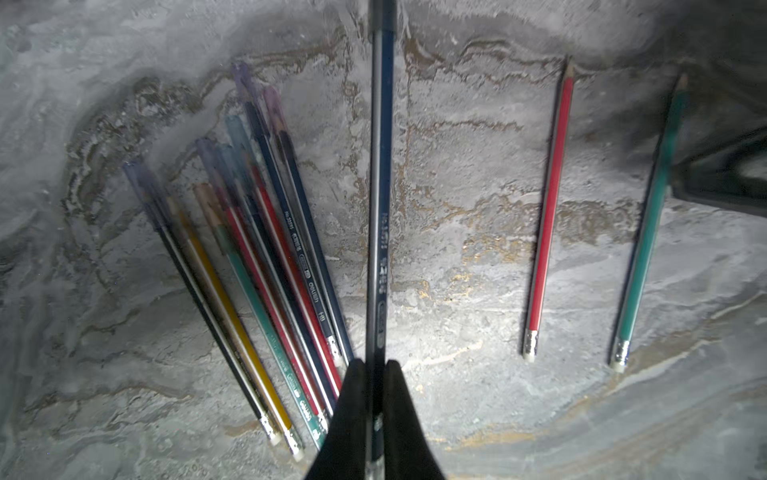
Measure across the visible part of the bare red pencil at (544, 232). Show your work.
Actual span ≈ 18.5 cm
Opposite edges: (527, 361), (569, 61)
Span in the image = √((569 − 527)² + (361 − 61)²) = 303 px
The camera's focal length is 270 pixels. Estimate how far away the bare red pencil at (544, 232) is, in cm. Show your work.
Distance = focal length × actual span ÷ span in the image = 270 × 18.5 ÷ 303 = 16.5 cm
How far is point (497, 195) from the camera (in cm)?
17.6
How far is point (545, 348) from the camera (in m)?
0.173
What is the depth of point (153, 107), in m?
0.185
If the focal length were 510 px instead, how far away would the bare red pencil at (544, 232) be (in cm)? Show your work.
Distance = focal length × actual span ÷ span in the image = 510 × 18.5 ÷ 303 = 31.1 cm
